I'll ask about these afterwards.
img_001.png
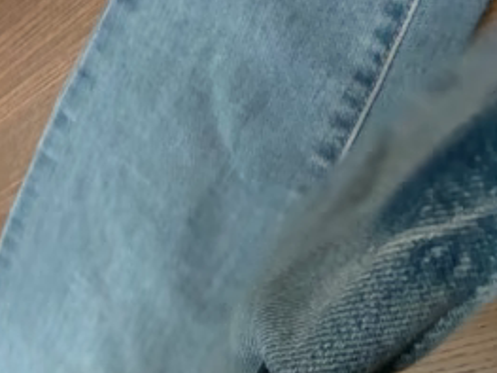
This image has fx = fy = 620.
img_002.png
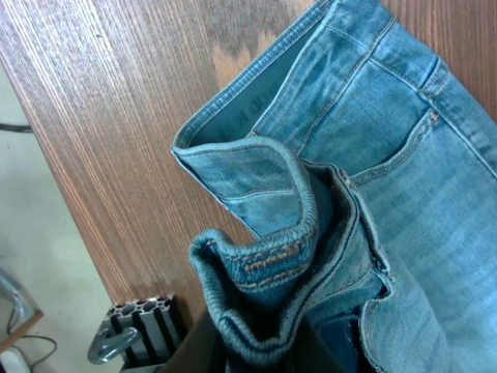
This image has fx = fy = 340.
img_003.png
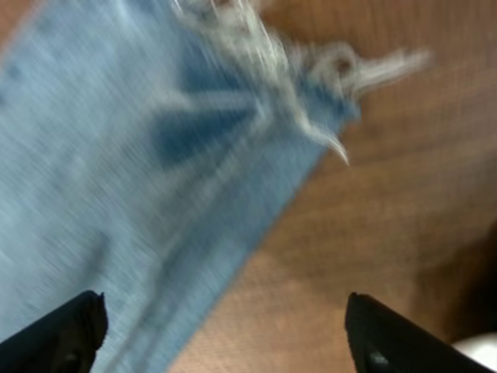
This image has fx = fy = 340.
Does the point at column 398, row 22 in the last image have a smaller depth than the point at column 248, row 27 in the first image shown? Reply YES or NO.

YES.

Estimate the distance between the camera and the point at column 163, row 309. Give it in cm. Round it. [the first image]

Around 29cm.

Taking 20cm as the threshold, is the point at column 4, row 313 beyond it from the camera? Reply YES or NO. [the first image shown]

YES.

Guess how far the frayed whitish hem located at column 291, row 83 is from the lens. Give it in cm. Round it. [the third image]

Around 13cm.

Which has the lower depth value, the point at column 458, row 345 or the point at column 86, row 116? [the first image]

The point at column 458, row 345.

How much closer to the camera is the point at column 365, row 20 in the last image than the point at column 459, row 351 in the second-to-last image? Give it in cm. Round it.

17cm.

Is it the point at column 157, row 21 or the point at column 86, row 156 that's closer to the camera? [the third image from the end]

The point at column 157, row 21.

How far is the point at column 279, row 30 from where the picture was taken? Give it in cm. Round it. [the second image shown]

Around 22cm.

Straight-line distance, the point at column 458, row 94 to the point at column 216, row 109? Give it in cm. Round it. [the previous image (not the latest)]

Around 17cm.

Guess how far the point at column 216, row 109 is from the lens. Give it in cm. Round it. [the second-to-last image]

Around 24cm.

